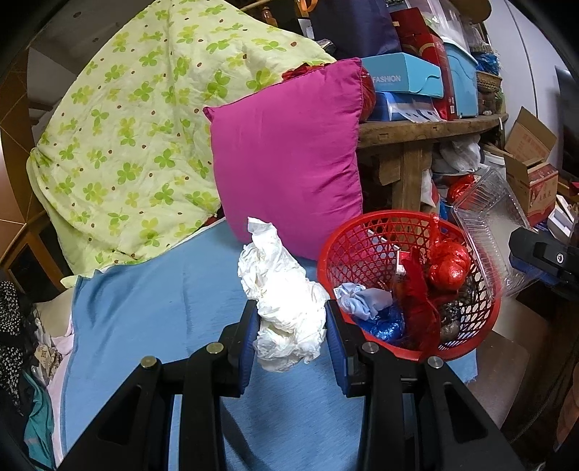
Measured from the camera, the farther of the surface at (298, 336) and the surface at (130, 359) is the surface at (130, 359).
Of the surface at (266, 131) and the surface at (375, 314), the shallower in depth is the surface at (375, 314).
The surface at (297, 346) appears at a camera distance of 4.2 inches.
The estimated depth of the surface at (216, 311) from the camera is 16.1 inches.
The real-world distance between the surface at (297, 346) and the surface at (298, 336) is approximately 0.2 inches.
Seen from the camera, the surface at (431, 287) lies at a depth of 9.3 inches.
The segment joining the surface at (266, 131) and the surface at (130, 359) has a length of 21.4 inches.
